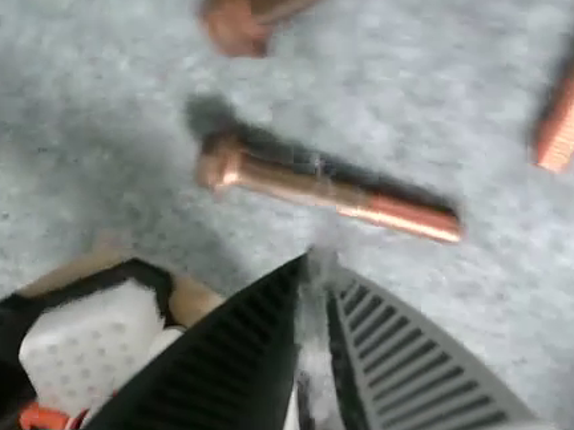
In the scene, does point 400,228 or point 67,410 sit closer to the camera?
point 400,228

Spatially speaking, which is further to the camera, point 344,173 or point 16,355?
point 16,355

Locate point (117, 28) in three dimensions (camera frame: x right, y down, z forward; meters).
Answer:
(-0.042, -0.046, 0.151)

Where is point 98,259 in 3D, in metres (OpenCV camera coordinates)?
(-0.062, 0.015, 0.207)

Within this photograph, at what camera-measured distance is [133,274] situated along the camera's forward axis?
0.677 feet

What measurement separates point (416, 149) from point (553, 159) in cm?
3.4

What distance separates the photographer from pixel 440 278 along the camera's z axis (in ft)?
0.589

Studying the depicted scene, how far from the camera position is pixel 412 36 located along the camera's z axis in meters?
0.137

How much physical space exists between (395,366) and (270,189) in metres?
0.076

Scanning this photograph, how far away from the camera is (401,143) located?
6.10 inches

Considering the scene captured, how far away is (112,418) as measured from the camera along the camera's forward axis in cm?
8.8

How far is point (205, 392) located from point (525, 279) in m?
0.111

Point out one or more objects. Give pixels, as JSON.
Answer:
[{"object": "copper bolt", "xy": [330, 197]}]

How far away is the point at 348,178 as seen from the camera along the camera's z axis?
16.5 cm

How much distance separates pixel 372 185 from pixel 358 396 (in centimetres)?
7.9

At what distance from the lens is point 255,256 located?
19.2 centimetres

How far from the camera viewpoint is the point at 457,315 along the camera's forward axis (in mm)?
187

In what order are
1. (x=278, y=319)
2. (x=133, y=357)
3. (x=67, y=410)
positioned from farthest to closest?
(x=67, y=410)
(x=133, y=357)
(x=278, y=319)
